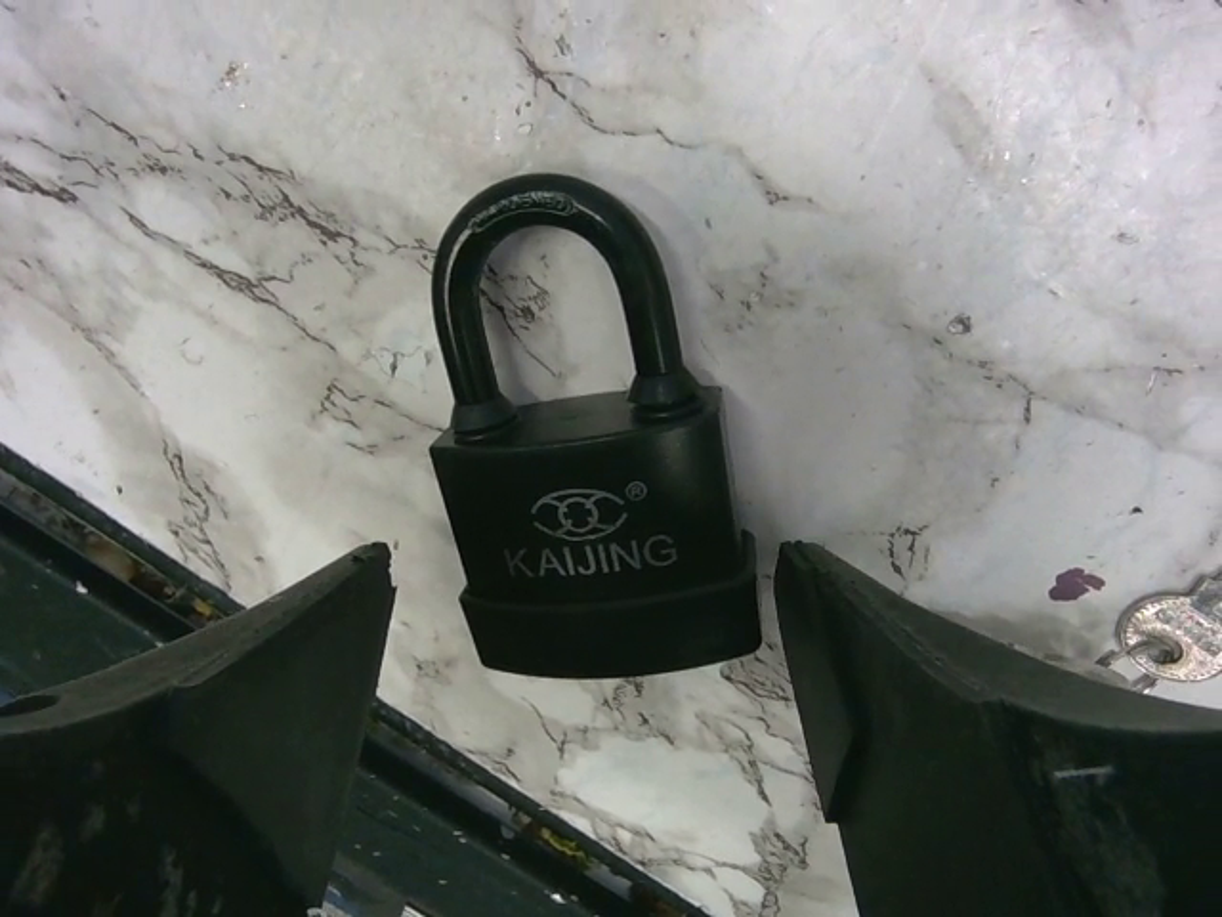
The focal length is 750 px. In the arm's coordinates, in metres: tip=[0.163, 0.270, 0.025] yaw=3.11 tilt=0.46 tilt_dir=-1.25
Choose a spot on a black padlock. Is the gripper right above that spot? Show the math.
Black padlock: at (608, 558)
Going straight down, the gripper lands at: (587, 561)
Gap right in the picture ≈ 0.007 m
Gap up in the picture ≈ 0.010 m
Picture right, in the arm's axes = (cos(yaw), sin(yaw)) = (cos(3.11), sin(3.11)) = (-1.000, 0.032)
Picture up, in the arm's axes = (-sin(yaw), cos(yaw)) = (-0.032, -1.000)
Move = gap right × picture right + gap up × picture up = 0.007 × (-1.000, 0.032) + 0.010 × (-0.032, -1.000) = (-0.007, -0.010) m
New position = tip + move = (0.163, 0.270) + (-0.007, -0.010) = (0.156, 0.260) m
Length of the move = √((-0.007)² + (-0.010)²) = 0.012 m
Lined up (within 0.02 m)? 0.012 < 0.02, so yes
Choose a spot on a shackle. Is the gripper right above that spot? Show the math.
Shackle: at (562, 201)
Going straight down, the gripper lands at: (587, 561)
Gap right in the picture ≈ -0.001 m
Gap up in the picture ≈ 0.069 m
Picture right, in the arm's axes = (cos(yaw), sin(yaw)) = (cos(3.11), sin(3.11)) = (-1.000, 0.032)
Picture up, in the arm's axes = (-sin(yaw), cos(yaw)) = (-0.032, -1.000)
Move = gap right × picture right + gap up × picture up = -0.001 × (-1.000, 0.032) + 0.069 × (-0.032, -1.000) = (-0.001, -0.069) m
New position = tip + move = (0.163, 0.270) + (-0.001, -0.069) = (0.162, 0.201) m
Length of the move = √((-0.001)² + (-0.069)²) = 0.069 m
Lined up (within 0.02 m)? 0.069 ≥ 0.02, so no
